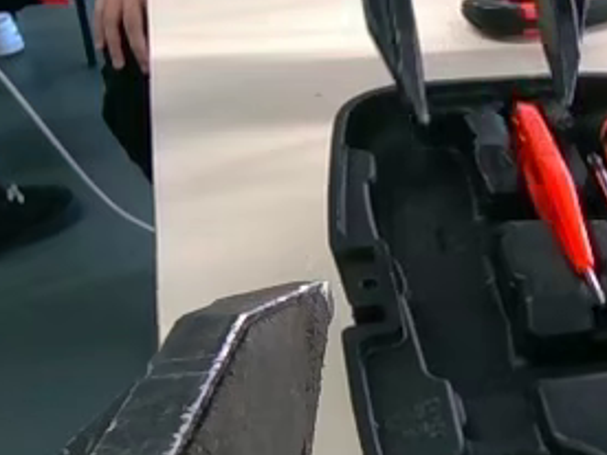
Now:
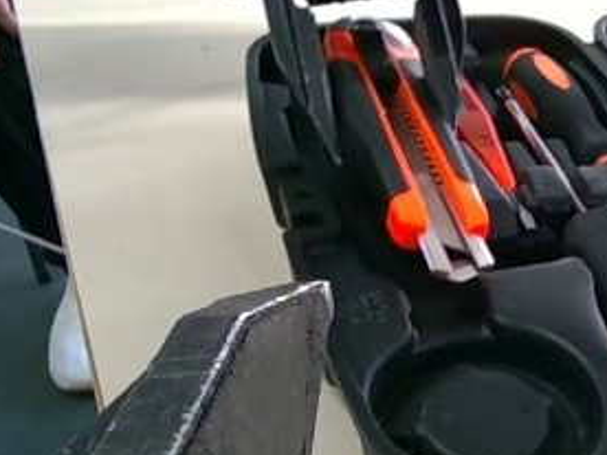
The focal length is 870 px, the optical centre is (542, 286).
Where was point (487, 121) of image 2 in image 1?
[571, 194]
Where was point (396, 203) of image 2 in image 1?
moved
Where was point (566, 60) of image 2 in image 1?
out of view
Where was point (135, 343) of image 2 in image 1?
hidden
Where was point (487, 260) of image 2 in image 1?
moved
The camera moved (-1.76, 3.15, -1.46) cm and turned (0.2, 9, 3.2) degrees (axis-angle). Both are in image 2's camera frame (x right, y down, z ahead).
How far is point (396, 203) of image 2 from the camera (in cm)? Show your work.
In image 1: it moved, so can't triangulate
Depth: about 24.7 cm
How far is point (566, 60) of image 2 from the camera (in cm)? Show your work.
In image 1: out of view, so can't triangulate
Depth: about 37.0 cm
